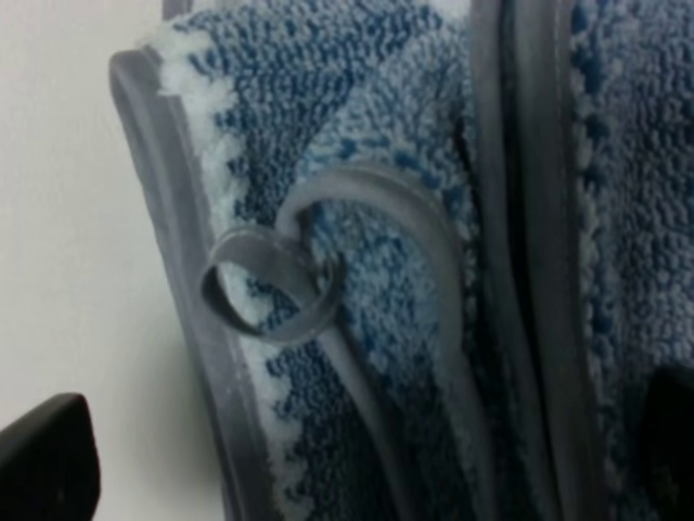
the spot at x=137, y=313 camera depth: 14.5 cm
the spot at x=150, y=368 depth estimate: 14.8 cm
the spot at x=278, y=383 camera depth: 10.8 cm
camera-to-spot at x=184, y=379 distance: 15.1 cm
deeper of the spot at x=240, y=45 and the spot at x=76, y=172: The spot at x=76, y=172
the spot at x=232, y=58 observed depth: 10.3 cm
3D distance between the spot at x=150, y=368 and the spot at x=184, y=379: 0.8 cm
